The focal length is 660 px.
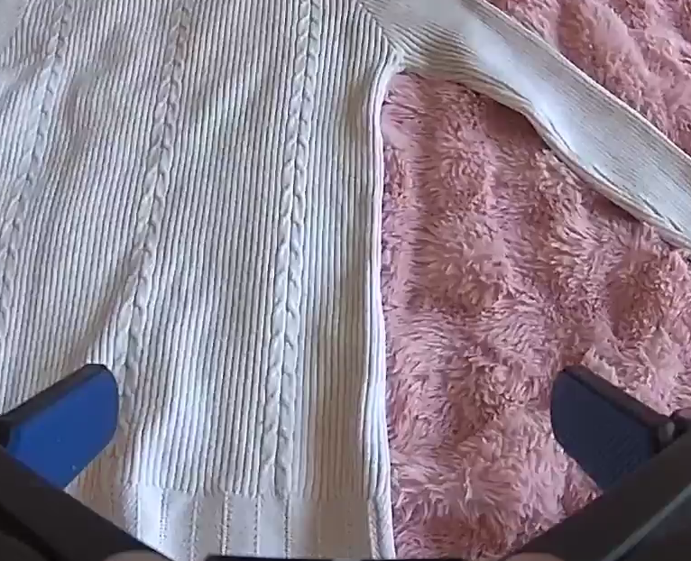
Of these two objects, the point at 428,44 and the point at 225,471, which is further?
the point at 428,44

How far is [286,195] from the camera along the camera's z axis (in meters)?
0.418

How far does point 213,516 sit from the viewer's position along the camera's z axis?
13.28 inches

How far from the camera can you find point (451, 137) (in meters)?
0.452

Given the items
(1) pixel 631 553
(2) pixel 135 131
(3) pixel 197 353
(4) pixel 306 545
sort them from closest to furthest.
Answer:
(1) pixel 631 553 < (4) pixel 306 545 < (3) pixel 197 353 < (2) pixel 135 131

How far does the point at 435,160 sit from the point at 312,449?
20.9 centimetres

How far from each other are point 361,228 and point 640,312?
0.188 metres

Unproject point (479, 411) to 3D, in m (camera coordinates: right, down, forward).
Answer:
(0.077, 0.076, 0.378)

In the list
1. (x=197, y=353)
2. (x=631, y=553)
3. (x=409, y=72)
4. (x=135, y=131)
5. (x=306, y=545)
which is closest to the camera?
(x=631, y=553)

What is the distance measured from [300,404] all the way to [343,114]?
0.658 feet

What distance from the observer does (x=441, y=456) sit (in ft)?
1.199

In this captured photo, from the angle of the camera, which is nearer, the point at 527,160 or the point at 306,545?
the point at 306,545

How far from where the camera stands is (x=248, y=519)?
337mm

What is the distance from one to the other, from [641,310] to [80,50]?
44.4 centimetres

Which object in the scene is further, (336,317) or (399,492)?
(336,317)

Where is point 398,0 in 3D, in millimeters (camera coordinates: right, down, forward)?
(43, -220, 499)

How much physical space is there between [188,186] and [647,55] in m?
0.385

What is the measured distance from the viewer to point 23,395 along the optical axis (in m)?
0.357

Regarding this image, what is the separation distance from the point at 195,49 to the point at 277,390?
0.858 ft

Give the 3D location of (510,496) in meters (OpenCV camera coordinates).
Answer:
(0.089, 0.118, 0.345)

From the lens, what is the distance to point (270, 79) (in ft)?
1.501

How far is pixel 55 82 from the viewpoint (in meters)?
0.450

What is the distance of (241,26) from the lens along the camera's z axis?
1.567 feet
